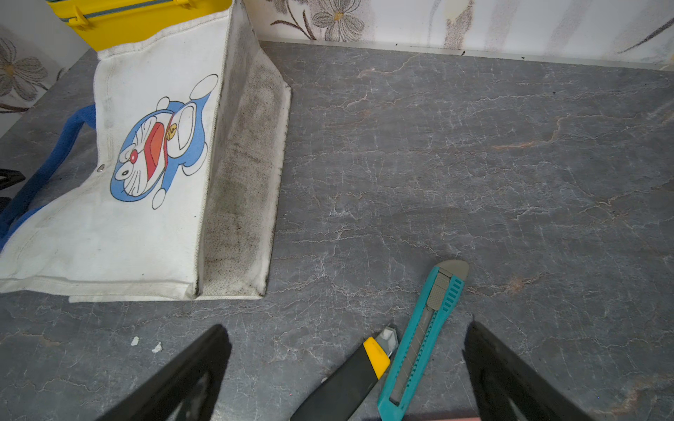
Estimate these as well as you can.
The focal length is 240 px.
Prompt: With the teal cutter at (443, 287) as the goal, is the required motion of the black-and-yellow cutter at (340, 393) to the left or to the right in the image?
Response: right

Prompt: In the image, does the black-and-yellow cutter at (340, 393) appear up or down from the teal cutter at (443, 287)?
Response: down

